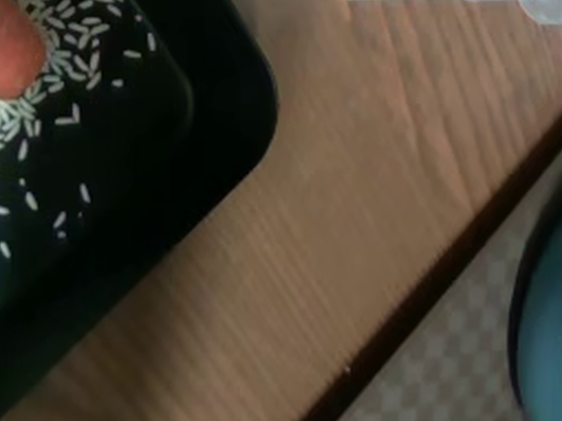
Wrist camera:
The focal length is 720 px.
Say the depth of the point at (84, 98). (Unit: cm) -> Looks like 23.7 centimetres.
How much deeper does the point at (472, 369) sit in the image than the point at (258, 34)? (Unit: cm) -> 10.6 centimetres more distance.
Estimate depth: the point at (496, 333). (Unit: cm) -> About 39.0 centimetres from the camera.
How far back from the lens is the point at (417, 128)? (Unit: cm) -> It's about 33.9 centimetres away.
